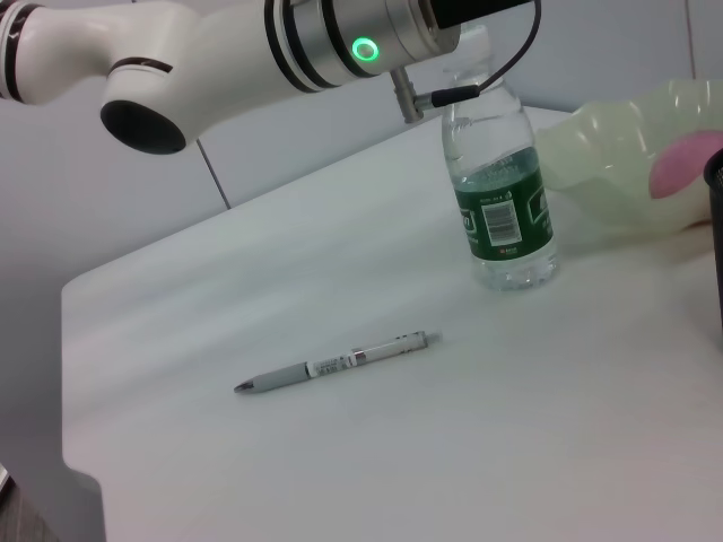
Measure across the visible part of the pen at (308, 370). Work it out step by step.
Actual size ≈ 14.9 cm
Opposite edges: (234, 391), (440, 334)
Size in the image = √((440 - 234)² + (391 - 334)²) = 214 px
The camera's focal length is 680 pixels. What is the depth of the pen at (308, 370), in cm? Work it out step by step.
Depth = focal length · actual size / size in the image = 680 · 14.9 / 214 = 47.3 cm
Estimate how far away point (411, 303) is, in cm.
52.1
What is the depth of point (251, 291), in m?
0.63
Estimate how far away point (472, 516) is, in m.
0.33
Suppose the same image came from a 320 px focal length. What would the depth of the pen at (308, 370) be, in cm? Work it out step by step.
Depth = focal length · actual size / size in the image = 320 · 14.9 / 214 = 22.3 cm
